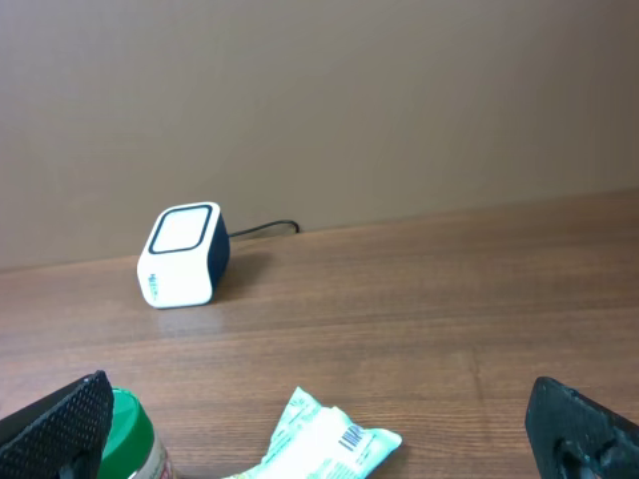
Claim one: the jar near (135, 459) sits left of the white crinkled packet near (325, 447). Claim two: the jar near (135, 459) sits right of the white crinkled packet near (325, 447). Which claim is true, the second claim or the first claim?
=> The first claim
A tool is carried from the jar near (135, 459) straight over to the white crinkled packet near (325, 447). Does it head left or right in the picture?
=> Right
